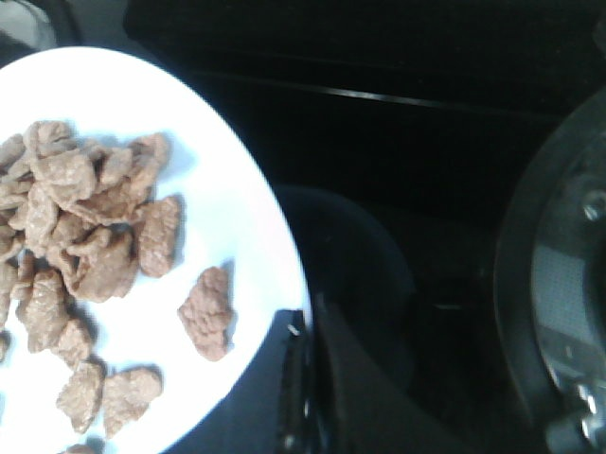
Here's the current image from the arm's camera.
Query: Find the depth of the surface at (183, 290).
A) 0.304m B) 0.145m C) 0.069m D) 0.637m
Result: B)
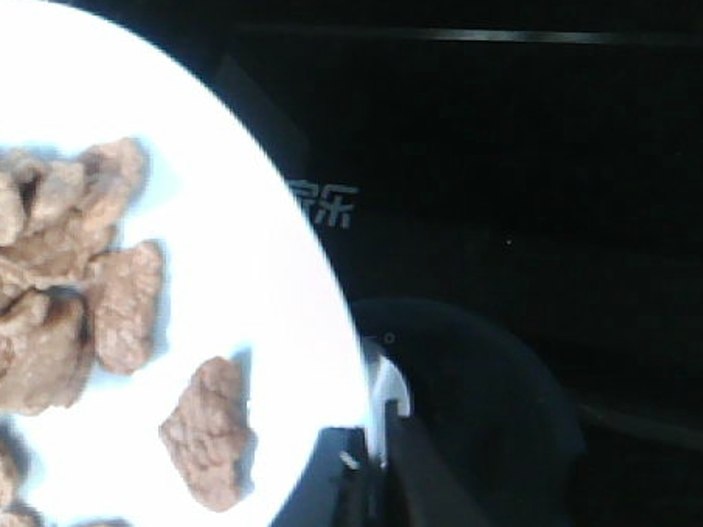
Query: Find the depth of the surface at (649, 484).
A) 0.506m B) 0.320m C) 0.203m
Result: C)
